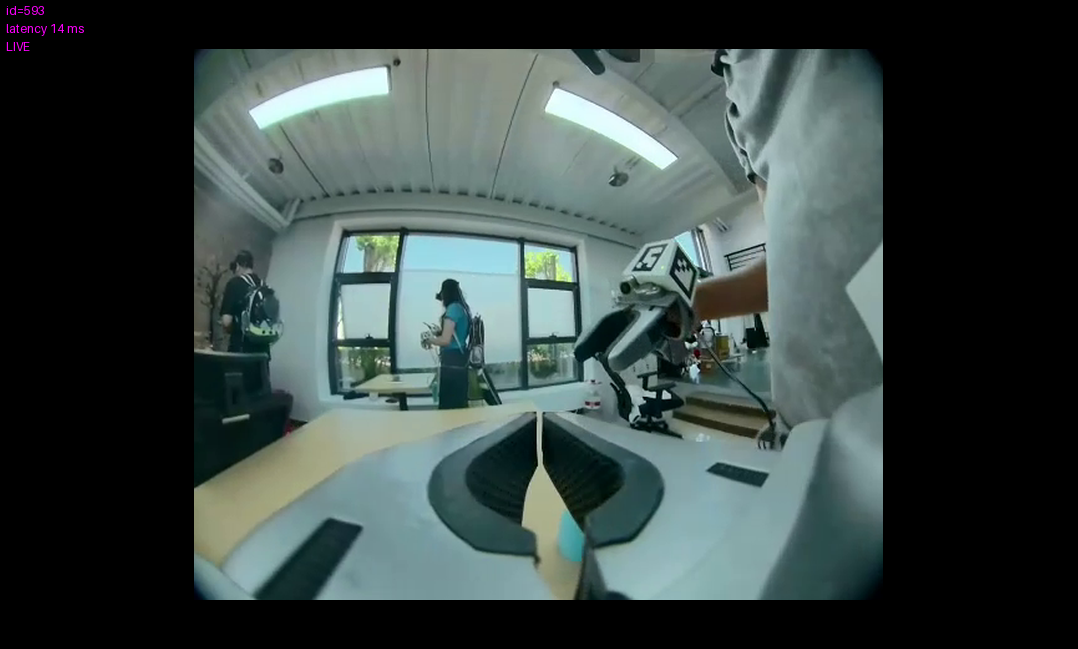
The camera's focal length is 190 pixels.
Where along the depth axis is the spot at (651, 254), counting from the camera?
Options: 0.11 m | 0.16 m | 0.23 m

0.23 m

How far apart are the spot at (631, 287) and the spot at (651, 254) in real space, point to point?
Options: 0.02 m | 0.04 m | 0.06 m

0.06 m

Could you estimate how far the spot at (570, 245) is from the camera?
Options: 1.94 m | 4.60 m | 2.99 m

2.99 m

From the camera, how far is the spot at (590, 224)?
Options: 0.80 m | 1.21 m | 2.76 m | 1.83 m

2.76 m

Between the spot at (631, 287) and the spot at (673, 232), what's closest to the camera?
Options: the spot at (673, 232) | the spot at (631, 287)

the spot at (631, 287)

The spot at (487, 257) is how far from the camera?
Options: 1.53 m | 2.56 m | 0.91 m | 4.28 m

2.56 m

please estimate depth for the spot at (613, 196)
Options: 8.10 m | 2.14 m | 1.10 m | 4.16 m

2.14 m

